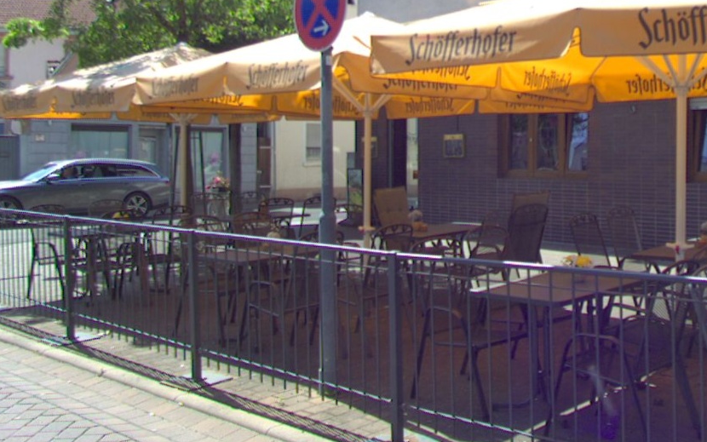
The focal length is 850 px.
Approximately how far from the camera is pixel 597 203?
1250 cm

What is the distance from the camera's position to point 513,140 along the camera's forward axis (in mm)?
14362

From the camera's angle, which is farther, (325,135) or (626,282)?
(325,135)

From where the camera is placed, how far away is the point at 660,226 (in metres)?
11.6

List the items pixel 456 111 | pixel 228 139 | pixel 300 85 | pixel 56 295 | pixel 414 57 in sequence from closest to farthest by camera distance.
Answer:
pixel 414 57 → pixel 300 85 → pixel 456 111 → pixel 56 295 → pixel 228 139

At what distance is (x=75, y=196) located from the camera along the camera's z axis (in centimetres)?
2074

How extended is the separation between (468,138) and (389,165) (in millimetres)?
2356

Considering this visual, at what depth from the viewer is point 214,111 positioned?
8.56 m

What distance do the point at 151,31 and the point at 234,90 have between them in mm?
6865

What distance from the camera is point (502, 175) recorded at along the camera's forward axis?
46.9 ft

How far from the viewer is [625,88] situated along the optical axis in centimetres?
733

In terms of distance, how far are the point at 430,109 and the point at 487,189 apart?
17.6 feet

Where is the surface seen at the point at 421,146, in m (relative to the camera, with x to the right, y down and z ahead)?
(1.29, -1.35, 15.79)

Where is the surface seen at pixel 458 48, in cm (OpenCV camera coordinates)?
(60, -96, 478)

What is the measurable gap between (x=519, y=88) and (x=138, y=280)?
5.88m

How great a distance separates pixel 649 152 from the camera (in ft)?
38.3

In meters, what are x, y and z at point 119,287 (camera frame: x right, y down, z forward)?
(-2.66, 0.73, 10.50)

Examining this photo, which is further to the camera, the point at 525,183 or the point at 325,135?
the point at 325,135

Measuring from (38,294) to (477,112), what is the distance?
17.3ft

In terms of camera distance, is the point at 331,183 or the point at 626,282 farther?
the point at 331,183

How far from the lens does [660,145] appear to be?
37.9 ft

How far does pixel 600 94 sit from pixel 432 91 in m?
2.19

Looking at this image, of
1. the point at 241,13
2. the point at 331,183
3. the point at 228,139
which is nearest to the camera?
the point at 241,13
